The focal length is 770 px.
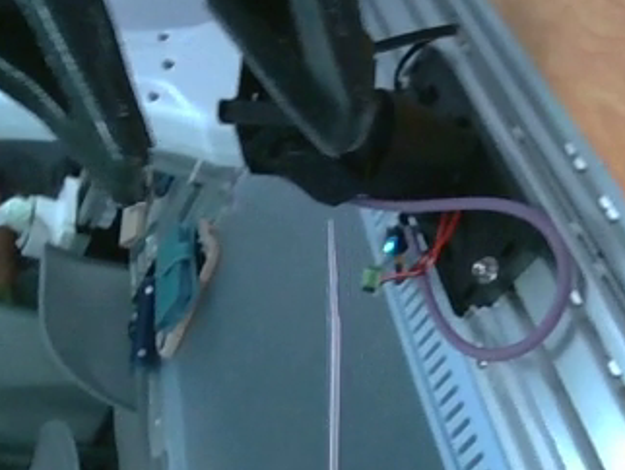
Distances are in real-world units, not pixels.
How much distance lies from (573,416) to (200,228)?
1.781ft

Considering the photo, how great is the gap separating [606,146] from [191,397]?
521 mm

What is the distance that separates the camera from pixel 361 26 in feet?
0.443

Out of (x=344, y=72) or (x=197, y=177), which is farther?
(x=197, y=177)

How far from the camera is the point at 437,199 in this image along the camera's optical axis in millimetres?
450

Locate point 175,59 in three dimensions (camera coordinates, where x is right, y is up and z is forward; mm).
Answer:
(-70, 89, 402)

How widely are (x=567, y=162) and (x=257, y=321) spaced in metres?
0.351

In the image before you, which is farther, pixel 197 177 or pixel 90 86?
pixel 197 177

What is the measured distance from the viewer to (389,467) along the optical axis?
462 millimetres

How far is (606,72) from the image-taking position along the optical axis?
39.7 centimetres

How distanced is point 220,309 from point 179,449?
15.1 centimetres

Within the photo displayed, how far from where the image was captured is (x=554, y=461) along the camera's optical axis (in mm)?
354

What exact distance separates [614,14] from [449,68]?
0.126 m

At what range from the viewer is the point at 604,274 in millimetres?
368

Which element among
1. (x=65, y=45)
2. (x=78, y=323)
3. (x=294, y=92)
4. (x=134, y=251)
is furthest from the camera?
(x=134, y=251)

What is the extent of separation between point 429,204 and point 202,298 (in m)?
0.418

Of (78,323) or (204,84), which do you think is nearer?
(204,84)

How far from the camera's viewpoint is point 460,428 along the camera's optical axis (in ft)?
1.363

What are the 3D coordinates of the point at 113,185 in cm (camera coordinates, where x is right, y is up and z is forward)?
(-3.1, 0.8, 12.2)

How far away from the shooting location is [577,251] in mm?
380

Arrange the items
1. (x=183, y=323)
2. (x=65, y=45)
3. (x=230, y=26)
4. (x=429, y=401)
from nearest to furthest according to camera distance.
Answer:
(x=65, y=45), (x=230, y=26), (x=429, y=401), (x=183, y=323)

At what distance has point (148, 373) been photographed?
0.883 meters

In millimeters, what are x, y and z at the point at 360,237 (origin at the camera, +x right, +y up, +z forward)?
(35, -3, 561)
